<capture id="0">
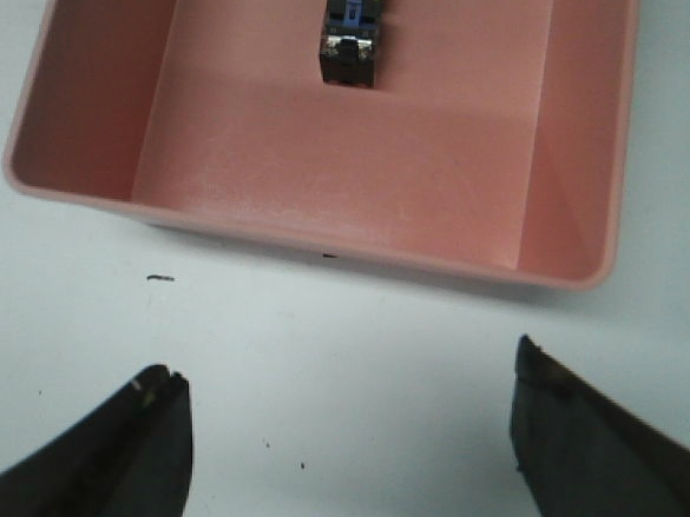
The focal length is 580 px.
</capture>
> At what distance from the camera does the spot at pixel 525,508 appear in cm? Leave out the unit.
30.7
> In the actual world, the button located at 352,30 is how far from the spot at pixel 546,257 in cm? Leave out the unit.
15.2
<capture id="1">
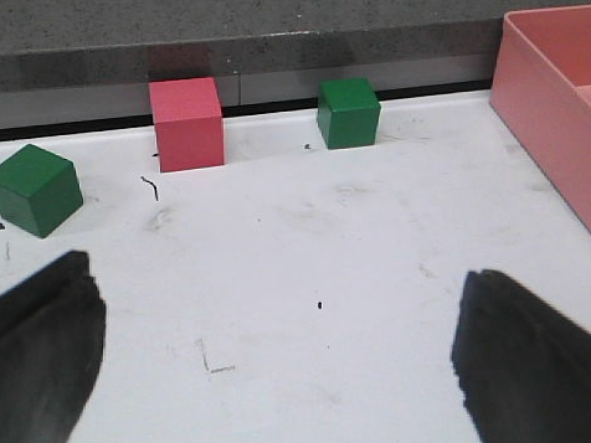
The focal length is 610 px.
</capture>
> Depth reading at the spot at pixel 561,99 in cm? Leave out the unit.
52.7
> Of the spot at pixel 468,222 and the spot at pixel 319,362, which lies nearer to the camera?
spot at pixel 319,362
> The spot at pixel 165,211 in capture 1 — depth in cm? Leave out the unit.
52.6
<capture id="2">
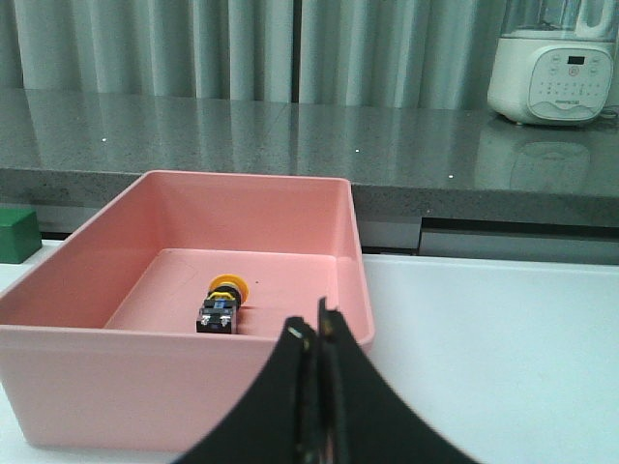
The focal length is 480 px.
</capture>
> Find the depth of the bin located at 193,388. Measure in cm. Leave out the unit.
29.5
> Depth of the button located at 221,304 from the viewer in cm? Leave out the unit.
41.9
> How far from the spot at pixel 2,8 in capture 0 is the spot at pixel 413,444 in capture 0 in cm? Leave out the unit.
35.2
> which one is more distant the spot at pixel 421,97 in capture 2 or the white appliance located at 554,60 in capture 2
spot at pixel 421,97 in capture 2
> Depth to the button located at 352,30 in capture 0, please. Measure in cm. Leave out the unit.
30.2
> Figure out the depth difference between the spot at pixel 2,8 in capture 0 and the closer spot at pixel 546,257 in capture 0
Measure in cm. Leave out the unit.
7.3
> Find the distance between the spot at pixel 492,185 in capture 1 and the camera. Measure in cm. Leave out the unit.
56.7
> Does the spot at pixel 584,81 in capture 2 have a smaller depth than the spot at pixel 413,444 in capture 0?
no
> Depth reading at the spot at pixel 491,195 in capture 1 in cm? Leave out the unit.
55.8
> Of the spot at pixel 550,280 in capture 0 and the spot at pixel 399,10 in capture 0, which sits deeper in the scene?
spot at pixel 399,10 in capture 0
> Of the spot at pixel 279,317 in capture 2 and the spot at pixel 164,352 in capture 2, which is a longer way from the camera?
spot at pixel 279,317 in capture 2
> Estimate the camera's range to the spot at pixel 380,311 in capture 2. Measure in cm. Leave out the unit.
48.9
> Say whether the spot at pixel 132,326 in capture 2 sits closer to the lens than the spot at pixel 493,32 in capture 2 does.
yes
